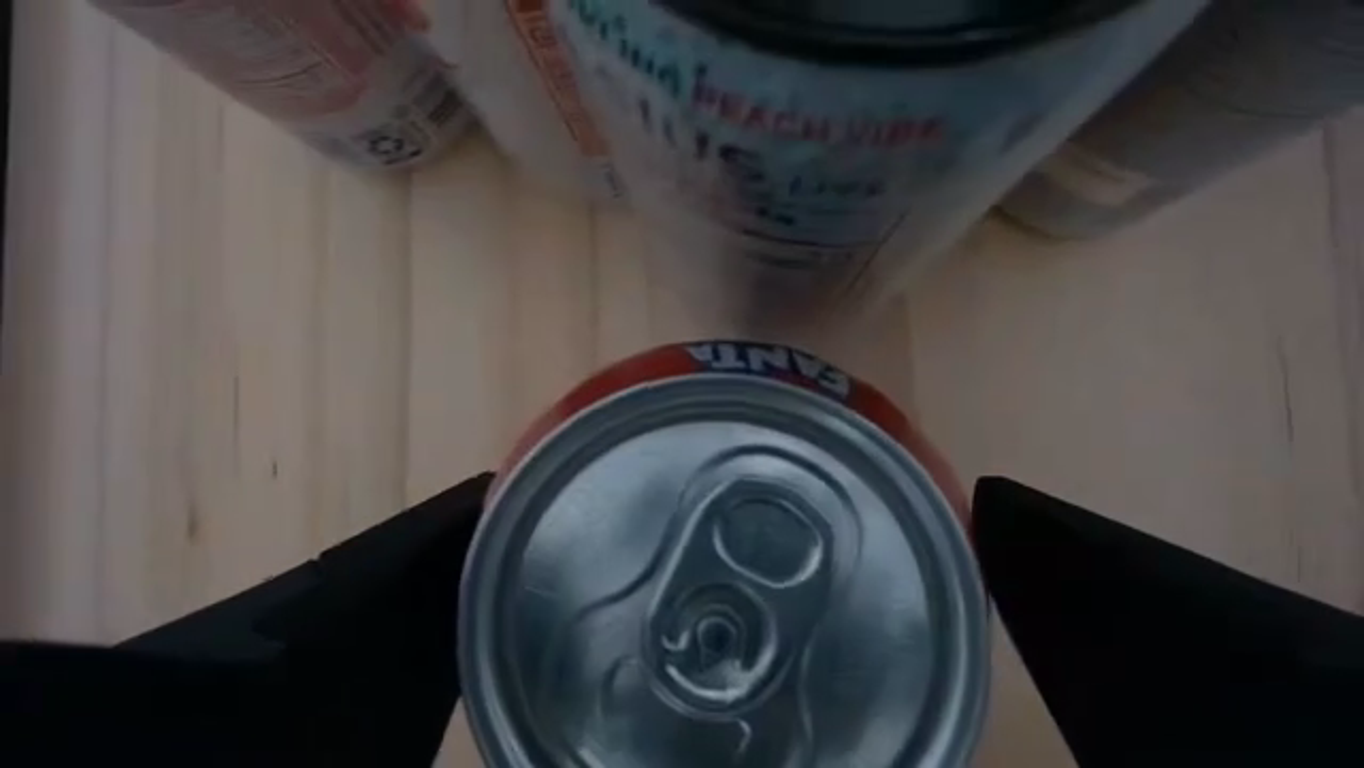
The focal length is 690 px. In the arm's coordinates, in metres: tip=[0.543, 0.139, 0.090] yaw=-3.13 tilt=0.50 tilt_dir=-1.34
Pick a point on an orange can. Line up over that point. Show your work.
Orange can: at (725, 587)
Spot straight below the gripper: (750, 510)
Offset right in the picture ≈ -0.002 m
Offset up in the picture ≈ -0.008 m
Picture right, in the arm's axes = (cos(yaw), sin(yaw)) = (cos(-3.13), sin(-3.13)) = (-1.000, -0.012)
Picture up, in the arm's axes = (-sin(yaw), cos(yaw)) = (0.012, -1.000)
Move = offset right * picture right + offset up * picture up = -0.002 * (-1.000, -0.012) + (-0.008) * (0.012, -1.000) = (0.002, 0.008) m
Target = tip + move = (0.543, 0.139) + (0.002, 0.008) = (0.545, 0.147) m
Distance to move = sqrt(0.002^2 + 0.008^2) = 0.008 m
Already lined up (within 0.02 m)? 0.008 < 0.02, so yes
